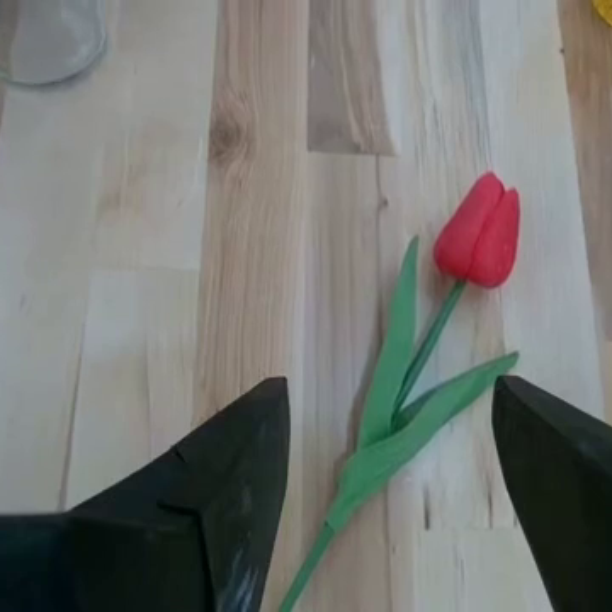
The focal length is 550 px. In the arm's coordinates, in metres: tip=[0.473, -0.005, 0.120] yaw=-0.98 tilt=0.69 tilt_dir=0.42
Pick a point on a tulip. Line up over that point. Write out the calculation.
Tulip: at (476, 230)
Going straight down, the gripper lands at: (330, 444)
Gap right in the picture: about 0.054 m
Gap up in the picture: about 0.081 m
Picture right, in the arm's axes = (cos(yaw), sin(yaw)) = (cos(-0.98), sin(-0.98)) = (0.557, -0.830)
Picture up, in the arm's axes = (-sin(yaw), cos(yaw)) = (0.830, 0.557)
Move = gap right * picture right + gap up * picture up = 0.054 * (0.557, -0.830) + 0.081 * (0.830, 0.557) = (0.097, 0.000) m
Goal = tip + move = (0.473, -0.005) + (0.097, 0.000) = (0.570, -0.005) m
Distance to move = sqrt(0.097^2 + 0.000^2) = 0.097 m
Lined up to begin with (within 0.02 m)? 0.097 >= 0.02, so no
